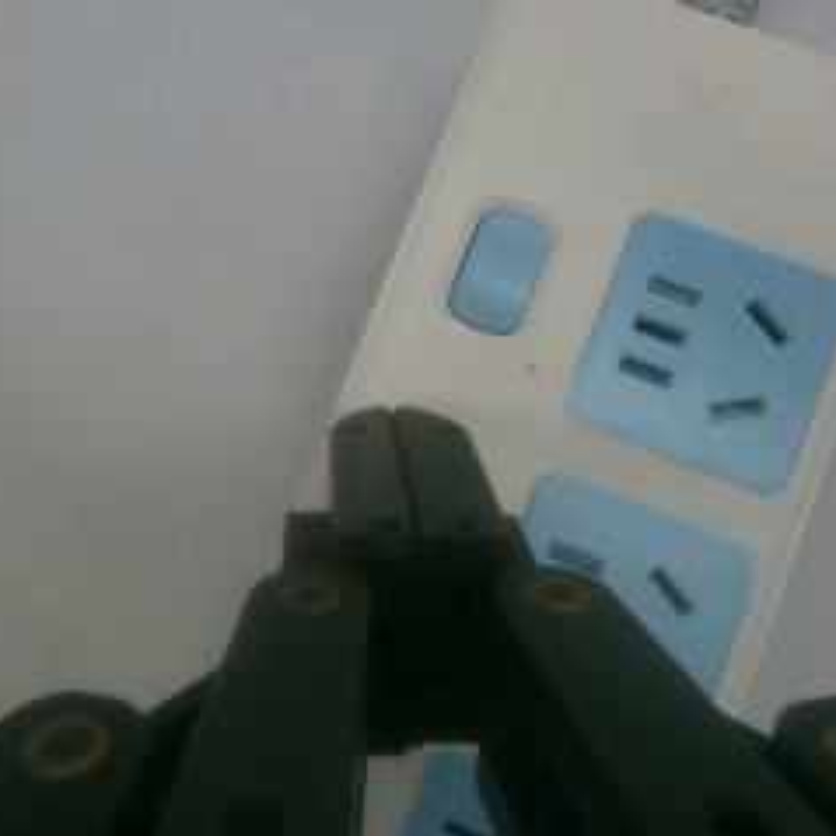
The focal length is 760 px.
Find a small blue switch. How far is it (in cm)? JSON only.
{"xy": [501, 264], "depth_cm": 11.5}
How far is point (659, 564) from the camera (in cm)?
11.0
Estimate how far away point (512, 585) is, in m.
0.072
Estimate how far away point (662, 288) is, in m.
0.113
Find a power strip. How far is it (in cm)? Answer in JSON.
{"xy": [627, 313], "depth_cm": 11.3}
